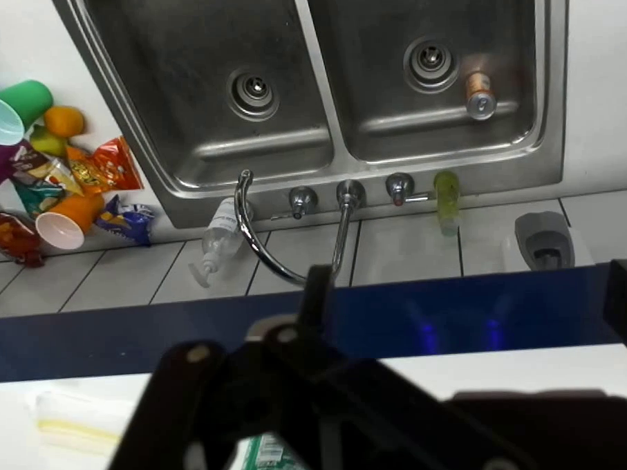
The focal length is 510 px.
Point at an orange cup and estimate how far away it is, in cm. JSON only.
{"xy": [64, 222], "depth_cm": 99.9}
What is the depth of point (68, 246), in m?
1.022
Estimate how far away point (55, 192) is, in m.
1.033
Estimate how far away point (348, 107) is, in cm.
101.6
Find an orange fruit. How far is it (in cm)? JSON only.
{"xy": [64, 121], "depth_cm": 96.7}
